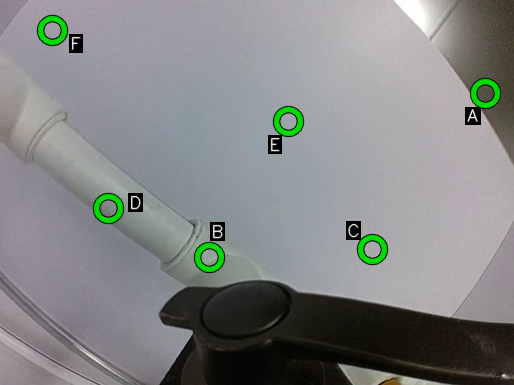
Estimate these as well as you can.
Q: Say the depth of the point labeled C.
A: around 52.9 centimeters
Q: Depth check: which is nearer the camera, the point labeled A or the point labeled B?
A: the point labeled B
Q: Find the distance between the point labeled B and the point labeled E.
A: around 37.0 centimeters
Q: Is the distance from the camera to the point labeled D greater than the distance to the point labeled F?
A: no
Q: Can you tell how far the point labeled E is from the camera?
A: around 47.1 centimeters
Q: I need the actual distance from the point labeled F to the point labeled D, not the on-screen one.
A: around 48.6 centimeters
